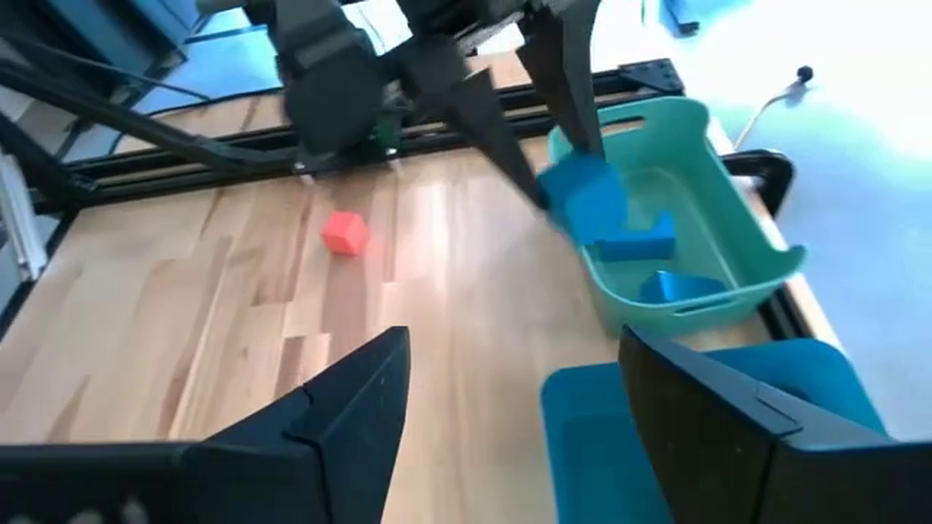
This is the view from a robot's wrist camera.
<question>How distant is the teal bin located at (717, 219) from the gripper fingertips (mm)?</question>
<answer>368 mm.</answer>
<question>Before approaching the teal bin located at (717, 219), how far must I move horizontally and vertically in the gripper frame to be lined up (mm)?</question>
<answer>Right: 200 mm; down: 53 mm.</answer>
